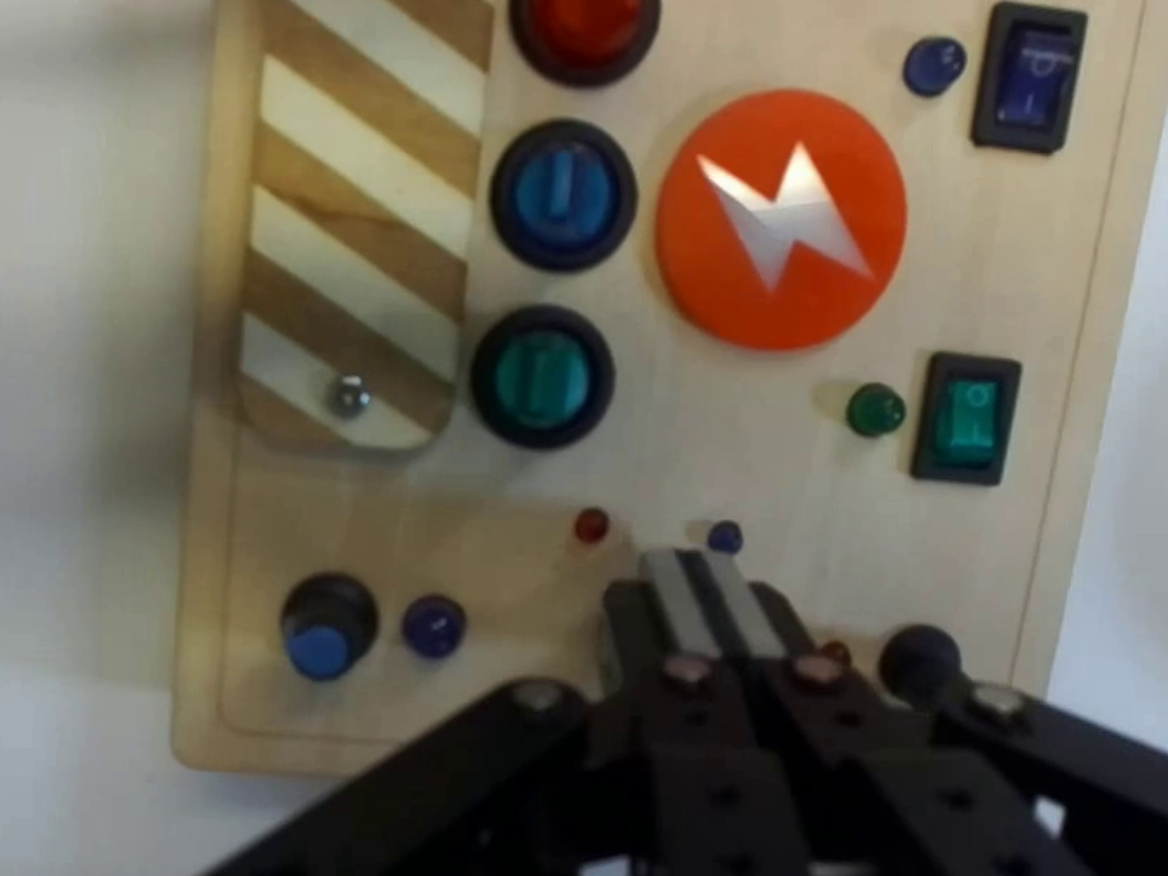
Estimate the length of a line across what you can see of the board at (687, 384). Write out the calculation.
True span ≈ 14.8 cm
Endpoints: (198, 384), (1107, 384)
Span in pixels = 1107 - 198 = 909 px
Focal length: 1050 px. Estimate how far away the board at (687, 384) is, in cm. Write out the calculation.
Depth = focal length * true span / span in pixels = 1050 * 14.8 / 909 = 17.1 cm
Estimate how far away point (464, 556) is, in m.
0.171
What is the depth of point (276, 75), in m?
0.151
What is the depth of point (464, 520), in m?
0.170
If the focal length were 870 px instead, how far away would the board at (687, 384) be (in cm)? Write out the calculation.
Depth = focal length * true span / span in pixels = 870 * 14.8 / 909 = 14.2 cm
